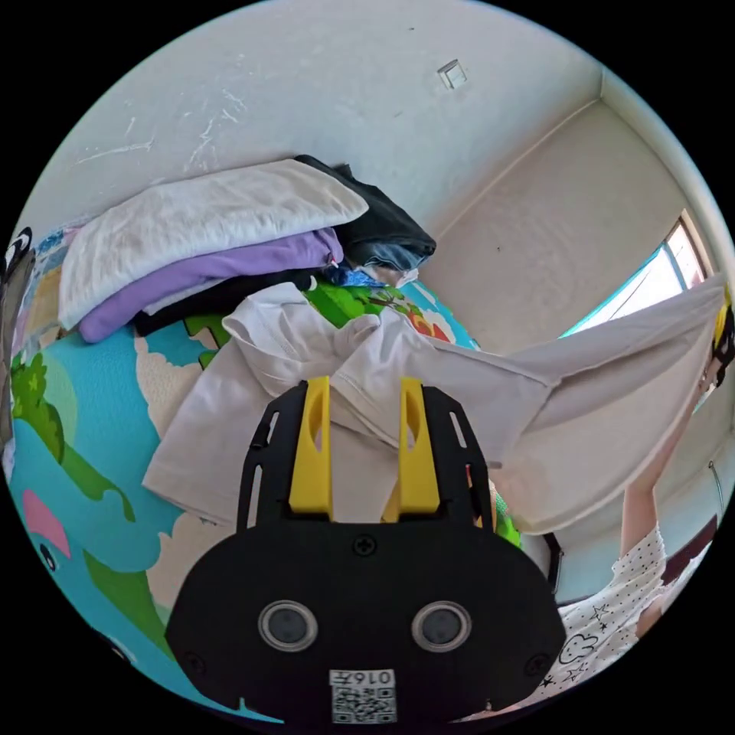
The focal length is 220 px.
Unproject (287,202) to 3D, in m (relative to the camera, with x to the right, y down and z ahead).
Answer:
(-0.123, -0.260, 0.250)

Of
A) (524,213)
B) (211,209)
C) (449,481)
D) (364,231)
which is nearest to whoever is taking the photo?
(449,481)

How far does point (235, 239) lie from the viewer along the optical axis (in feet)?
0.637

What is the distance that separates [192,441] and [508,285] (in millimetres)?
1655

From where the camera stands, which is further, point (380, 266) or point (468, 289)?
point (468, 289)

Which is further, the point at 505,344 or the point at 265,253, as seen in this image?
the point at 505,344

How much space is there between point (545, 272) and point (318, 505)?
1.687 m

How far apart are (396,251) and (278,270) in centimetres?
26.0

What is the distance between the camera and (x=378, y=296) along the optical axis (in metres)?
0.502

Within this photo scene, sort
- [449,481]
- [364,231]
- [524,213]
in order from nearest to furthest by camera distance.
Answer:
[449,481]
[364,231]
[524,213]

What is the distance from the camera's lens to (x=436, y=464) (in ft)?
0.241

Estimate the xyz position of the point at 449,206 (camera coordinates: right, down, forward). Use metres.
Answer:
(0.472, -0.996, 0.993)

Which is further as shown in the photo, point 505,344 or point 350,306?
point 505,344

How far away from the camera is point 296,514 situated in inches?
2.31

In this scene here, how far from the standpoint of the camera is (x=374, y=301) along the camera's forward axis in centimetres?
47.9

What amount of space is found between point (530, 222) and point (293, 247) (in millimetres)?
1578

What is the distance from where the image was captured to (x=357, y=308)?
1.399 ft

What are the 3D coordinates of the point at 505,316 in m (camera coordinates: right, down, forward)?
(0.944, -0.406, 1.288)

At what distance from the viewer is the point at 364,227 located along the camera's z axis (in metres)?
0.350

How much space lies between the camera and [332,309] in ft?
1.257

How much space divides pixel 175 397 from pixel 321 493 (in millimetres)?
202

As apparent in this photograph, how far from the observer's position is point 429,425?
0.292 feet

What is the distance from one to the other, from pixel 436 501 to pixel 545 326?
5.449 ft
